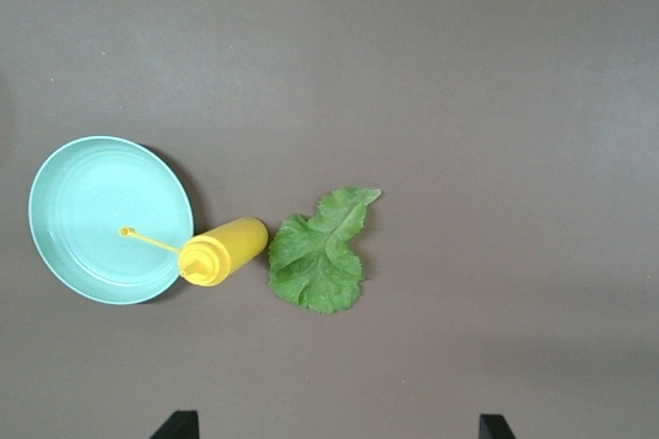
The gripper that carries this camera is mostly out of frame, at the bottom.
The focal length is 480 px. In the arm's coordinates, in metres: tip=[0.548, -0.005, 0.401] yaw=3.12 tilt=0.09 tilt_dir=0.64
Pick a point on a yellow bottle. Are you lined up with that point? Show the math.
Yellow bottle: at (222, 250)
Going straight down, the gripper lands at: (386, 245)
Gap right in the picture: about -0.143 m
Gap up in the picture: about 0.017 m
Picture right, in the arm's axes = (cos(yaw), sin(yaw)) = (cos(3.12), sin(3.12)) = (-1.000, 0.022)
Picture up, in the arm's axes = (-sin(yaw), cos(yaw)) = (-0.022, -1.000)
Move = gap right * picture right + gap up * picture up = -0.143 * (-1.000, 0.022) + 0.017 * (-0.022, -1.000) = (0.143, -0.020) m
New position = tip + move = (0.548, -0.005) + (0.143, -0.020) = (0.691, -0.025) m
Length of the move = sqrt(0.143^2 + (-0.020)^2) = 0.144 m
Lined up (within 0.02 m)? 0.144 >= 0.02, so no
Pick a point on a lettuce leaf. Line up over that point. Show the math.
Lettuce leaf: at (319, 250)
Going straight down, the gripper lands at: (386, 245)
Gap right in the picture: about -0.077 m
Gap up in the picture: about -0.004 m
Picture right, in the arm's axes = (cos(yaw), sin(yaw)) = (cos(3.12), sin(3.12)) = (-1.000, 0.022)
Picture up, in the arm's axes = (-sin(yaw), cos(yaw)) = (-0.022, -1.000)
Move = gap right * picture right + gap up * picture up = -0.077 * (-1.000, 0.022) + (-0.004) * (-0.022, -1.000) = (0.077, 0.002) m
New position = tip + move = (0.548, -0.005) + (0.077, 0.002) = (0.625, -0.003) m
Length of the move = sqrt(0.077^2 + 0.002^2) = 0.077 m
Lined up to begin with (within 0.02 m)? 0.077 >= 0.02, so no
